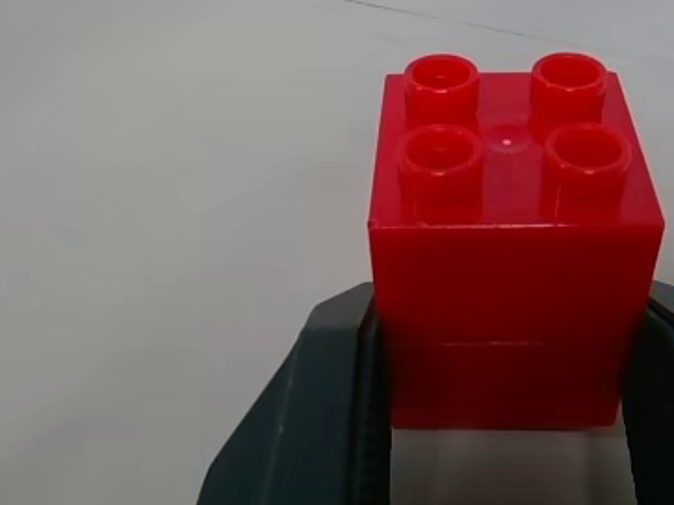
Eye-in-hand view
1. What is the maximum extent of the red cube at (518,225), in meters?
~0.046 meters.
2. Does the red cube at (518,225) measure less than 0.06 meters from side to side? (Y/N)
Y.
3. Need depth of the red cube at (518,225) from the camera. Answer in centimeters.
~7.5 centimeters.
